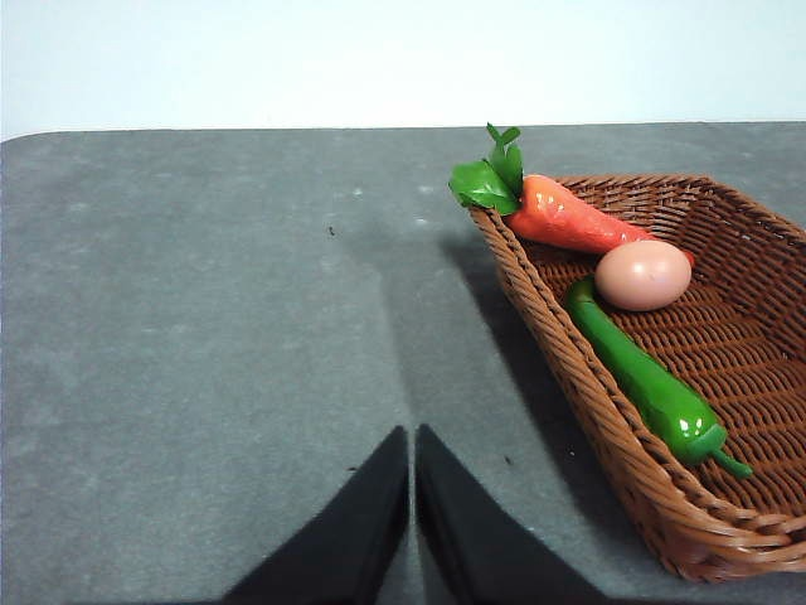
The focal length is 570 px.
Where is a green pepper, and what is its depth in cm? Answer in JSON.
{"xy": [673, 409], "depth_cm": 24.8}
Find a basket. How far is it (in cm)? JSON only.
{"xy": [732, 337], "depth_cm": 35.0}
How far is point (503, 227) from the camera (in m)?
0.346
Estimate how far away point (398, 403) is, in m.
0.308
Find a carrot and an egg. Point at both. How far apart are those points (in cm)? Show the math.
Carrot: pixel (538, 208), depth ≈ 37.2 cm
Egg: pixel (642, 276), depth ≈ 34.4 cm
Offset across the image ≈ 7.2 cm
Depth offset = 37.2 - 34.4 = 2.8 cm
Distance = sqrt(offset across the image^2 + depth offset^2) = sqrt(7.2^2 + 2.8^2) = 7.7 cm
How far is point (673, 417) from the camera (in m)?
0.245
